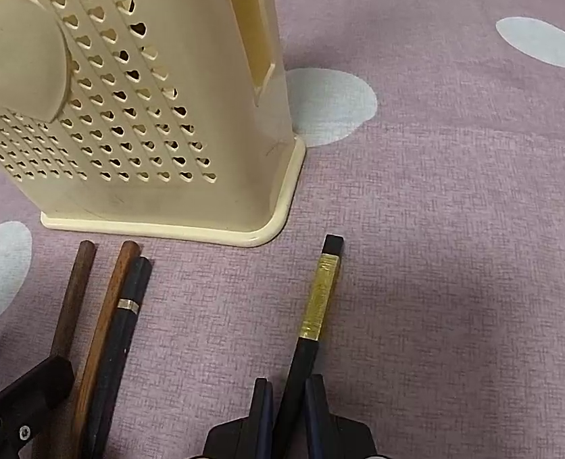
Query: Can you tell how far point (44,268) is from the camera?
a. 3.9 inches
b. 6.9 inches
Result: b.
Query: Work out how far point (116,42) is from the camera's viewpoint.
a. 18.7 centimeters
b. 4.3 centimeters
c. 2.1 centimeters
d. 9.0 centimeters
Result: d.
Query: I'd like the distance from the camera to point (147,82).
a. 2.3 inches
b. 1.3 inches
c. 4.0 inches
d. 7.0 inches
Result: c.
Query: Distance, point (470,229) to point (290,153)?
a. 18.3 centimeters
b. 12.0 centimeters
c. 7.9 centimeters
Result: c.
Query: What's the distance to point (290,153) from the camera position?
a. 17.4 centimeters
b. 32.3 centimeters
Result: a.
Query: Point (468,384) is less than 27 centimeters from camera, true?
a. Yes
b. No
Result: a.
